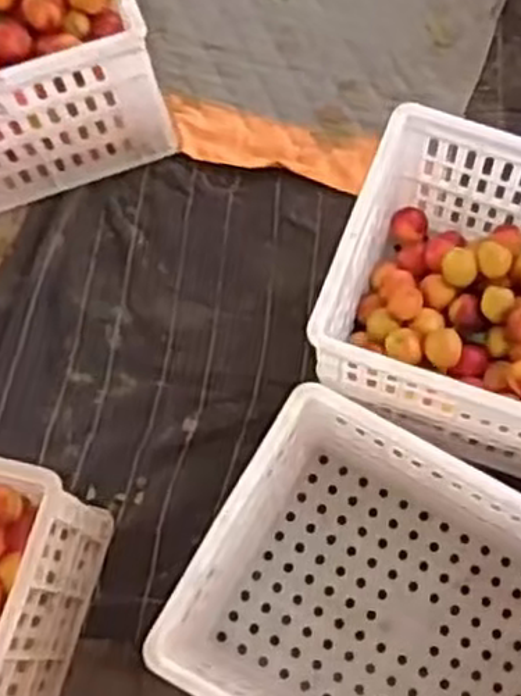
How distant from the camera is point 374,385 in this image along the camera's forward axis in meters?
1.219

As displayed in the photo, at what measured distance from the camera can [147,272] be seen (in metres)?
1.484

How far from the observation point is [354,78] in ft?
5.172

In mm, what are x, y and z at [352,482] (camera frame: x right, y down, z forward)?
(131, 190, 1346)

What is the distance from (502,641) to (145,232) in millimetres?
799

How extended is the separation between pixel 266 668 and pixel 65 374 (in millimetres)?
510

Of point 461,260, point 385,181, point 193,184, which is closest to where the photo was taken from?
point 385,181

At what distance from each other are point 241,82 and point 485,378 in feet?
2.145

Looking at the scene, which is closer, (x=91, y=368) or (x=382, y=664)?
(x=382, y=664)

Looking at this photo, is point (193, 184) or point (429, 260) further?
point (193, 184)

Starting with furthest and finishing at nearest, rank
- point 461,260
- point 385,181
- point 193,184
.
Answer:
point 193,184
point 461,260
point 385,181

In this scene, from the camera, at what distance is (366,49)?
62.37 inches

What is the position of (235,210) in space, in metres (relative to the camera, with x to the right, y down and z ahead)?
(-0.036, -0.214, 1.503)

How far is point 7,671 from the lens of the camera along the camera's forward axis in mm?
1095

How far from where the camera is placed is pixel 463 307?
4.415 feet

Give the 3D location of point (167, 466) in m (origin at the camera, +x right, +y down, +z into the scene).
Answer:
(-0.128, 0.167, 1.386)

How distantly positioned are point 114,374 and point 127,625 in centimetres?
35.8

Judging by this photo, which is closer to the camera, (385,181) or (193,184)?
(385,181)

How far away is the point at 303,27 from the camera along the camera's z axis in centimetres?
160.4

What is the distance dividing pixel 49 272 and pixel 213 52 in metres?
0.467

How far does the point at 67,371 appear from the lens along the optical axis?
1447 mm

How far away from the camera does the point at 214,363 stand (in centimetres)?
143.1

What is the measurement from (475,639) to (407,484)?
0.230m
